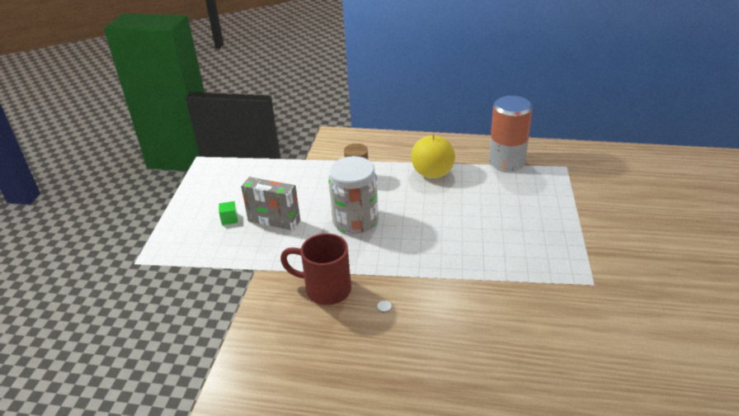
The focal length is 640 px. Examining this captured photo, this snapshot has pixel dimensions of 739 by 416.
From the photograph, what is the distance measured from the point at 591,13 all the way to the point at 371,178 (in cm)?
72.5

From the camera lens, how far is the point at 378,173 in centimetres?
116.0

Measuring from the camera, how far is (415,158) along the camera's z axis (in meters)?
1.111

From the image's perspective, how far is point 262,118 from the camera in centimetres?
259.5

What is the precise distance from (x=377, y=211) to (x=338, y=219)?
0.064 metres

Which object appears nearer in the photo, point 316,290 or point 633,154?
point 316,290

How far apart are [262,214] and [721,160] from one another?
0.819 meters

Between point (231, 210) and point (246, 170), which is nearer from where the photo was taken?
point (231, 210)

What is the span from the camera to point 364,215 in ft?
3.295

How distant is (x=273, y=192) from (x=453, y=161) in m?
0.322

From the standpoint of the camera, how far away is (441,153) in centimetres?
109.5

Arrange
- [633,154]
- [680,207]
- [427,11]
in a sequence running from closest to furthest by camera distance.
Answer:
[680,207] → [633,154] → [427,11]

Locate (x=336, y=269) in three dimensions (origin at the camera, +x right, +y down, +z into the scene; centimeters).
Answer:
(-4.5, 8.4, 87.3)

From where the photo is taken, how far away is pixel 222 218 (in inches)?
41.44

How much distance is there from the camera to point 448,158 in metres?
1.101

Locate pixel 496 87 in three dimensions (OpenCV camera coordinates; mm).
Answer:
(302, -286, 1524)

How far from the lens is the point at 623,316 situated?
0.868m
